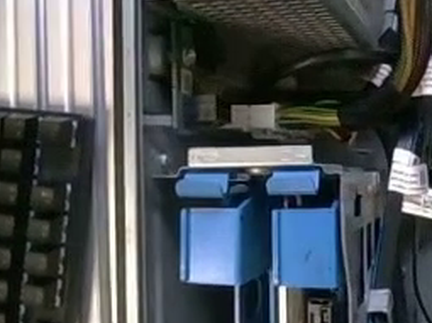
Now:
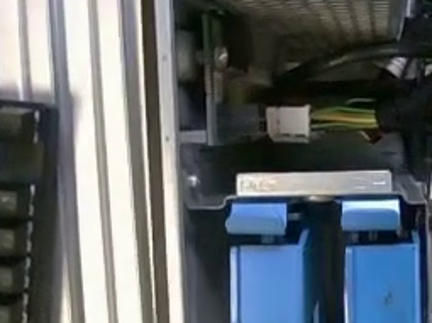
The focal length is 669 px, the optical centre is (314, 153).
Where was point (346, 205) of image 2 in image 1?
[275, 174]
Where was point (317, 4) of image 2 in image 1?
[268, 12]
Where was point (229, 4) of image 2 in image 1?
[193, 12]
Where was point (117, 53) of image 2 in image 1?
hidden
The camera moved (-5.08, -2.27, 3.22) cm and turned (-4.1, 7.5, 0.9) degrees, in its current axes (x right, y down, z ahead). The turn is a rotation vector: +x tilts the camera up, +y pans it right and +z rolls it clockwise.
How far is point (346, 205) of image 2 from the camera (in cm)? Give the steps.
In image 1: (275, 174)
Lens distortion: small
With the camera's turn undone = (275, 174) rotated by (4.1, -7.5, -0.9) degrees = (186, 127)
Shift in x = 186 - 346 = -160 px
Pixels from centre = 186 - 314 = -128 px
Depth = (focal length * move right - pixels from centre * move ahead) / shift = (669 * (-5.08) - (-128) * 3.22) / (-160) = (-3398.52 - (-412.16)) / (-160) = -2986.36 / (-160) = 18.7 cm
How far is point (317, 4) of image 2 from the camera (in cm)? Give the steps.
In image 1: (268, 12)
Lens distortion: small
With the camera's turn undone = (268, 12) rotated by (4.1, -7.5, -0.9) degrees = (174, -41)
Shift in x = 174 - 317 = -143 px
Pixels from centre = 174 - 314 = -140 px
Depth = (focal length * move right - pixels from centre * move ahead) / shift = (669 * (-5.08) - (-140) * 3.22) / (-143) = (-3398.52 - (-450.8)) / (-143) = -2947.72 / (-143) = 20.6 cm
